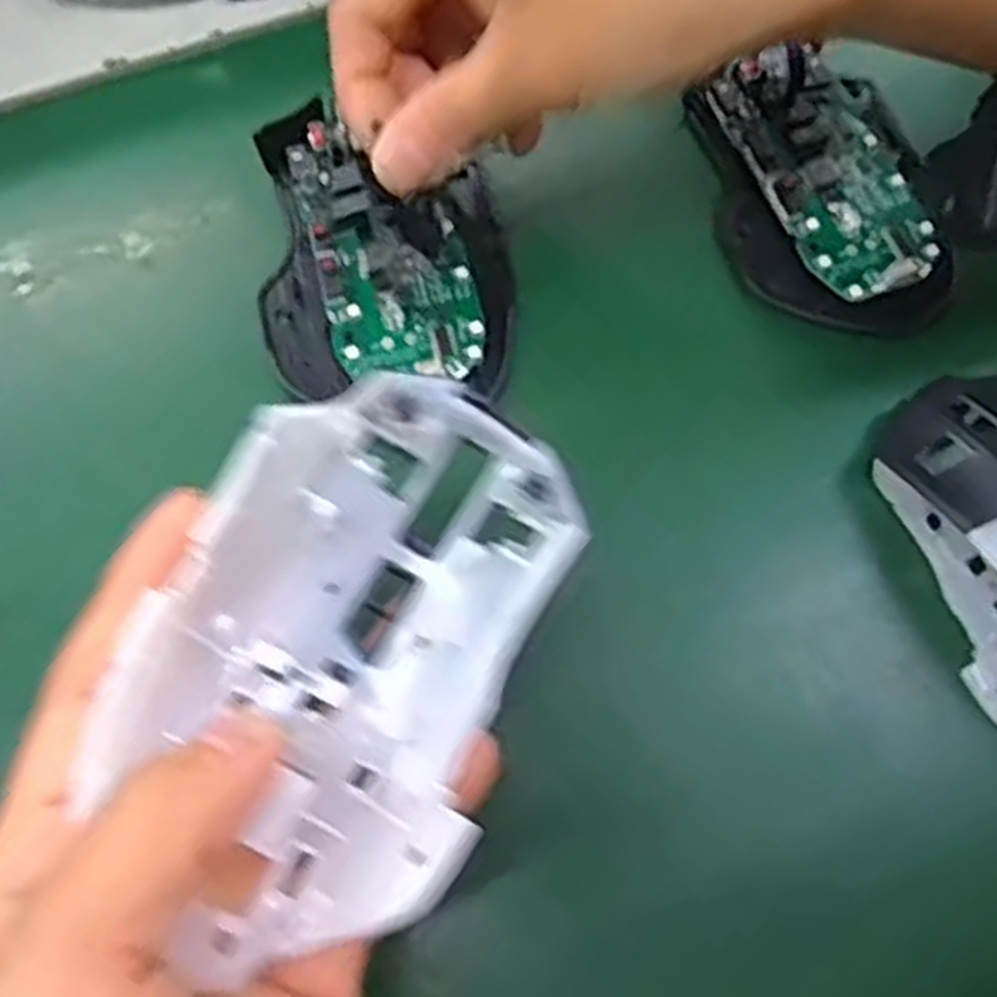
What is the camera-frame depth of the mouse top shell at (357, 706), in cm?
20.7
